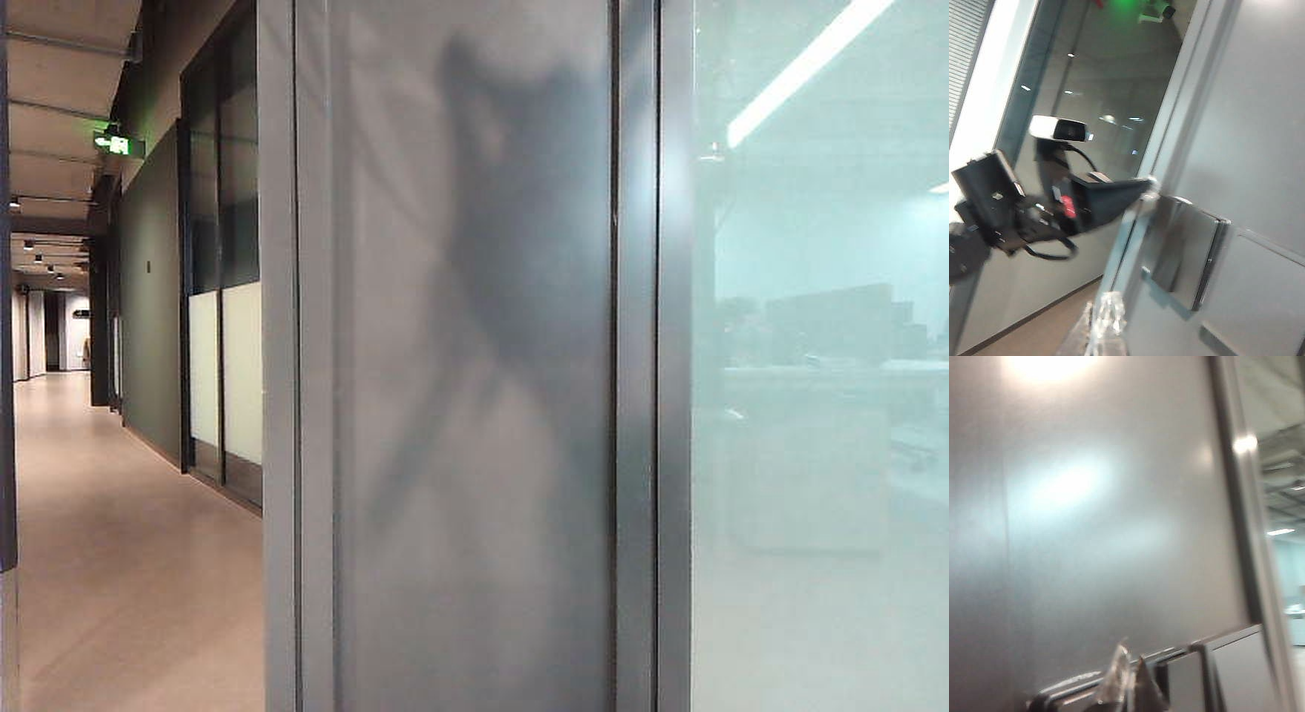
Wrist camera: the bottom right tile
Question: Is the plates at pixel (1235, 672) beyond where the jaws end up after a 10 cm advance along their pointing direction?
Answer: No

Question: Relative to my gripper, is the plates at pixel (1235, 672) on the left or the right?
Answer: right

